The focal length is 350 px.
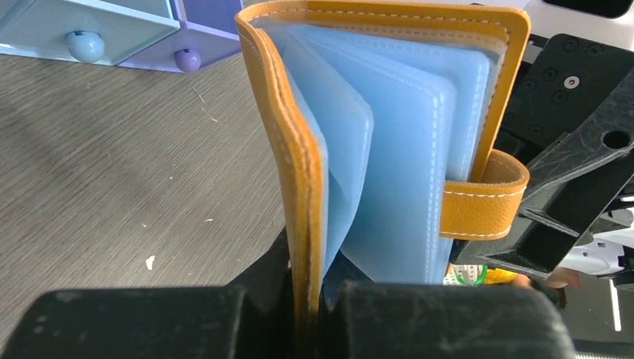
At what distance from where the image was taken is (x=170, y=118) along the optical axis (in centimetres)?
28.9

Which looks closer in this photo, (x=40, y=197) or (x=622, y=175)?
(x=622, y=175)

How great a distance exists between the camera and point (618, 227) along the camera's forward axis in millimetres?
292

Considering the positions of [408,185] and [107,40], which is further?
[107,40]

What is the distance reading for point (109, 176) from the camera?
0.238 meters

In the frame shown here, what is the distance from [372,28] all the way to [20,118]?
212 millimetres

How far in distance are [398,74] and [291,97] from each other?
28 mm

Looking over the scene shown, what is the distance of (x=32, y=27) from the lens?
17.6cm

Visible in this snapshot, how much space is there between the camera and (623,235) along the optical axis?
32.2 centimetres

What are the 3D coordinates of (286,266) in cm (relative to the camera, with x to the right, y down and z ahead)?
(-0.8, 2.3, 9.3)

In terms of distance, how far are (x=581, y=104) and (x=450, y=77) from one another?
0.368 feet

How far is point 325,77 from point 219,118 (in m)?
0.273

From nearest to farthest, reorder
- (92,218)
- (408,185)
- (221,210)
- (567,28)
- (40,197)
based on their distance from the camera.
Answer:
(408,185) → (567,28) → (40,197) → (92,218) → (221,210)

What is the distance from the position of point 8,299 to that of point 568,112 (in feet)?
0.974

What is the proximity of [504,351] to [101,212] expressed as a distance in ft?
0.839

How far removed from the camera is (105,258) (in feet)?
0.746

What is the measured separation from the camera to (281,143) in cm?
7.0

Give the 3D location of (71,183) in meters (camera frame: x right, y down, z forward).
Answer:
(-0.155, 0.003, 0.216)

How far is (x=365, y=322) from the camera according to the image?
0.032 meters

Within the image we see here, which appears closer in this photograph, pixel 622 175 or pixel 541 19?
pixel 622 175

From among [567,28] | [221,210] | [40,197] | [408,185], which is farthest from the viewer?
[221,210]

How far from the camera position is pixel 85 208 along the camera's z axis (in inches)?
8.71

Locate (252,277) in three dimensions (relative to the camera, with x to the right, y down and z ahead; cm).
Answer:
(-1.6, 2.4, 8.6)
